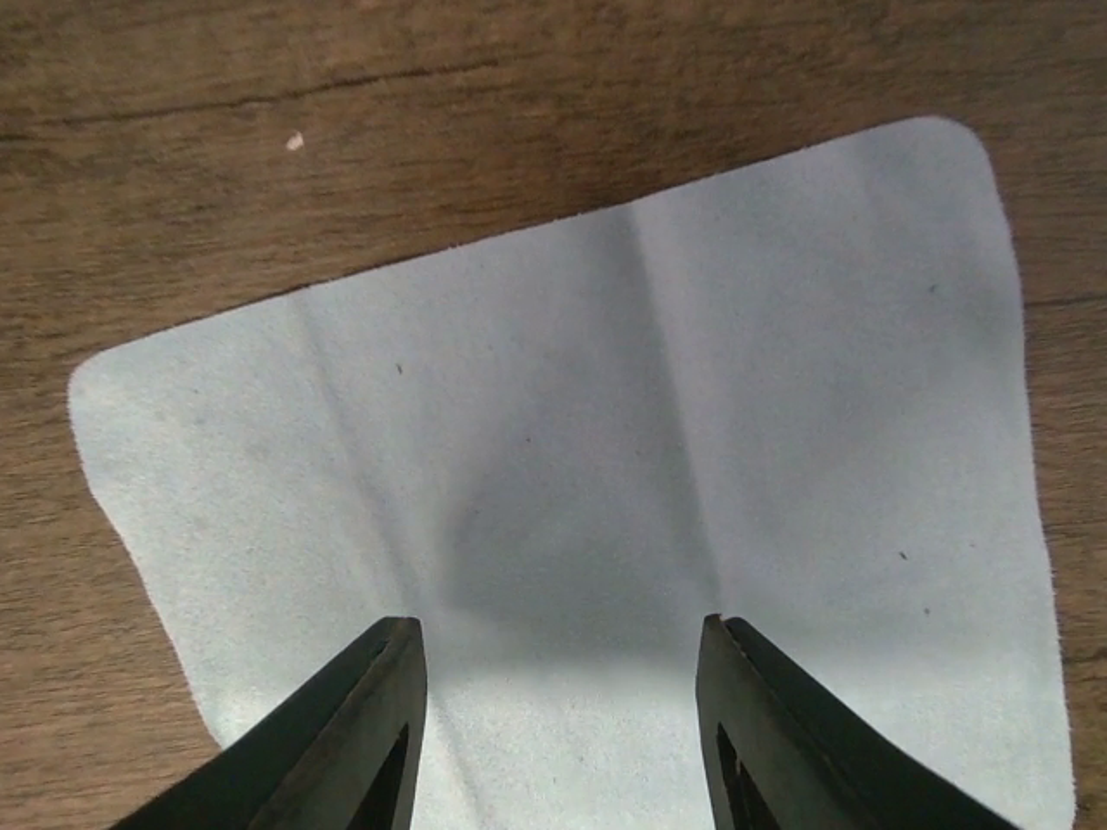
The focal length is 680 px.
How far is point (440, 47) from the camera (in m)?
0.088
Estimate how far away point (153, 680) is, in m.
0.114
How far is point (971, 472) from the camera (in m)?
0.101
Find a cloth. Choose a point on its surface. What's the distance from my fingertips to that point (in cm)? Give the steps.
Where the fingertips would meet: at (561, 658), depth: about 9.5 cm
Cloth: at (732, 393), depth: about 9.9 cm
Ahead = object depth - fingertip depth = 9.9 - 9.5 = 0.4 cm
Right of the fingertips: about 2.5 cm
Down from the fingertips: about -3.8 cm
Straight-line distance = sqrt(ahead^2 + right^2 + down^2) = sqrt(0.4^2 + 2.5^2 + (-3.8)^2) = 4.6 cm
